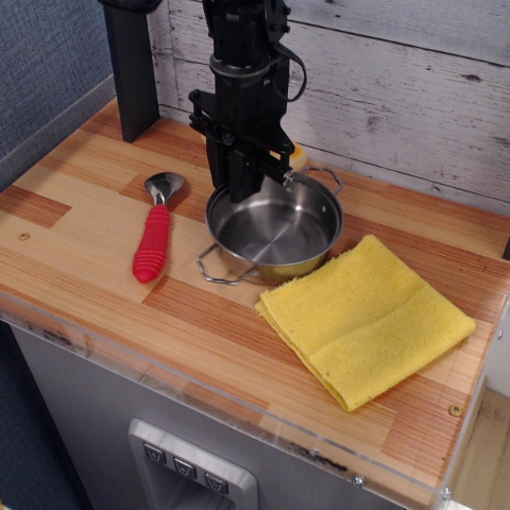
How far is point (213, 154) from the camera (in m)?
0.481
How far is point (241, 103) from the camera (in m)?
0.434
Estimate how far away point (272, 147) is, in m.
0.437
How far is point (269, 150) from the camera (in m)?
0.468
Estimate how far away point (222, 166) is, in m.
0.491
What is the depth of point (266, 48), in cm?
42.0
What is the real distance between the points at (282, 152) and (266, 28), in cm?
8.0
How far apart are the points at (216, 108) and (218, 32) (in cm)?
6.0
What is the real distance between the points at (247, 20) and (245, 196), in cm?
13.7
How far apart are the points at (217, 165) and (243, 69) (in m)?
0.088
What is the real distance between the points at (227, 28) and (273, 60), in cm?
4.2
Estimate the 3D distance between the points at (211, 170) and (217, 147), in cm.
2.4
